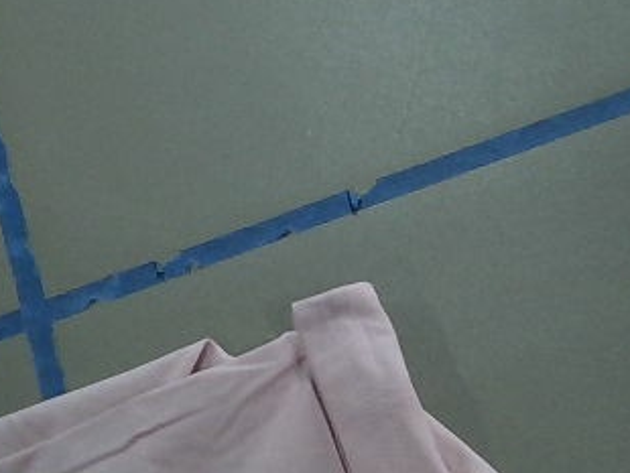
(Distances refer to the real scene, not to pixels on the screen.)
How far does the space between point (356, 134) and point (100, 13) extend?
0.129m

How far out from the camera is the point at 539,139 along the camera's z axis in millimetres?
360

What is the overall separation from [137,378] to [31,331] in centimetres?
4.6

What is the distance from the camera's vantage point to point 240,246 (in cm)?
35.3

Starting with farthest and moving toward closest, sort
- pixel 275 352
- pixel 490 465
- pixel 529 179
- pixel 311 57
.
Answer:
pixel 311 57 → pixel 529 179 → pixel 275 352 → pixel 490 465

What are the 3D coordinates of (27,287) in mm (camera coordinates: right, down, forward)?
(-108, 19, 356)

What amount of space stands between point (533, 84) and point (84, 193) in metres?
0.181

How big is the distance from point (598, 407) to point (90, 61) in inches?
9.66

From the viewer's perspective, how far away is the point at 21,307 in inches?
13.87

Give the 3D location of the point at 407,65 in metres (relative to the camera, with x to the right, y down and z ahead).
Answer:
(0.037, -0.068, 0.380)

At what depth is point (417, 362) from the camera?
32.7 cm

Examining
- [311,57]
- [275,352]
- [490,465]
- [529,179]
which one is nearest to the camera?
[490,465]

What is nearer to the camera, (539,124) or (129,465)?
(129,465)

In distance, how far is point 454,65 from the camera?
0.378 metres

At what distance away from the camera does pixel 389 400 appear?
1.030 ft

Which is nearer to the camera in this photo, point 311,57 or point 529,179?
point 529,179

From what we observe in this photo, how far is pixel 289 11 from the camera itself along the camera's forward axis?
0.399 metres

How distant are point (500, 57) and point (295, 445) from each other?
17.5 centimetres

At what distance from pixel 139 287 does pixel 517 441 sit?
5.81 inches

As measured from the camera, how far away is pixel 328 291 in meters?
0.332

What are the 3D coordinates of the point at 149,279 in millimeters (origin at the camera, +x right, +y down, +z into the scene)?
(-62, 16, 352)

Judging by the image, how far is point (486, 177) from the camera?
35.5cm
